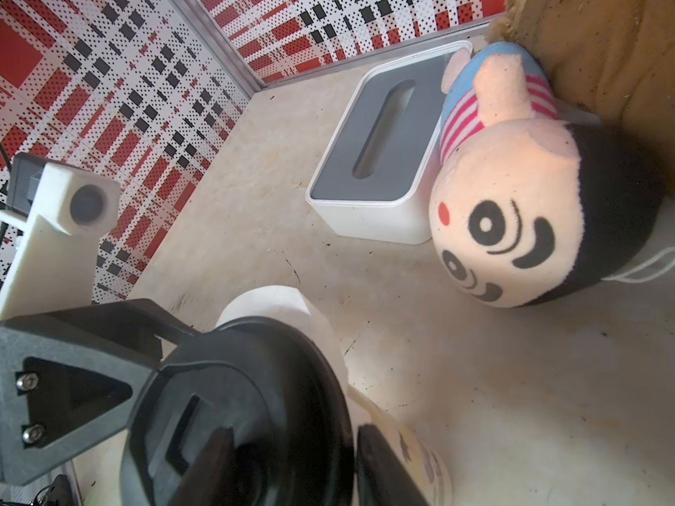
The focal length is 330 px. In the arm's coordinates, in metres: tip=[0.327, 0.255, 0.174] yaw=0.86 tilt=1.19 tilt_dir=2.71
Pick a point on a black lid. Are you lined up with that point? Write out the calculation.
Black lid: at (248, 378)
Where the gripper would land if lowered vertically: (294, 456)
Offset right in the picture ≈ -0.007 m
Offset up in the picture ≈ 0.018 m
Picture right, in the arm's axes = (cos(yaw), sin(yaw)) = (cos(0.86), sin(0.86)) = (0.652, 0.758)
Picture up, in the arm's axes = (-sin(yaw), cos(yaw)) = (-0.758, 0.652)
Move = offset right · picture right + offset up · picture up = -0.007 · (0.652, 0.758) + 0.018 · (-0.758, 0.652) = (-0.018, 0.006) m
Target = tip + move = (0.327, 0.255) + (-0.018, 0.006) = (0.309, 0.261) m
Length of the move = √((-0.018)² + 0.006²) = 0.019 m
Lined up (within 0.02 m)? 0.019 < 0.02, so yes
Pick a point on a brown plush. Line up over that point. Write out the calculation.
Brown plush: at (628, 42)
Where the gripper would land if lowered vertically: (294, 456)
Offset right in the picture ≈ 0.164 m
Offset up in the picture ≈ 0.181 m
Picture right, in the arm's axes = (cos(yaw), sin(yaw)) = (cos(0.86), sin(0.86)) = (0.652, 0.758)
Picture up, in the arm's axes = (-sin(yaw), cos(yaw)) = (-0.758, 0.652)
Move = offset right · picture right + offset up · picture up = 0.164 · (0.652, 0.758) + 0.181 · (-0.758, 0.652) = (-0.030, 0.242) m
Target = tip + move = (0.327, 0.255) + (-0.030, 0.242) = (0.297, 0.497) m
Length of the move = √((-0.030)² + 0.242²) = 0.244 m
Already lined up (within 0.02 m)? 0.244 ≥ 0.02, so no
